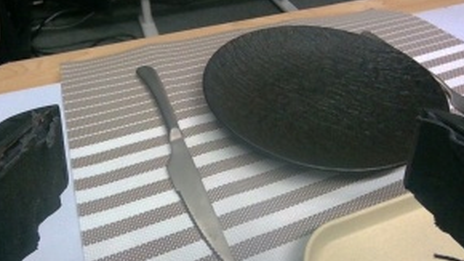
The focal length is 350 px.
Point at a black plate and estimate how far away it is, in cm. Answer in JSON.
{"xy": [317, 93], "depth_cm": 32.2}
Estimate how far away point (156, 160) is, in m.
0.274
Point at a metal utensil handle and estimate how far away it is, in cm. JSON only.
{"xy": [148, 74], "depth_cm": 35.7}
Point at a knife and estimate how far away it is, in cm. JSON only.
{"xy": [183, 172], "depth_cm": 26.4}
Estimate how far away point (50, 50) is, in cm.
160.0
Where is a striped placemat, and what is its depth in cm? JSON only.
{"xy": [149, 260], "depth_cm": 21.2}
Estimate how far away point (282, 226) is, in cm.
22.9
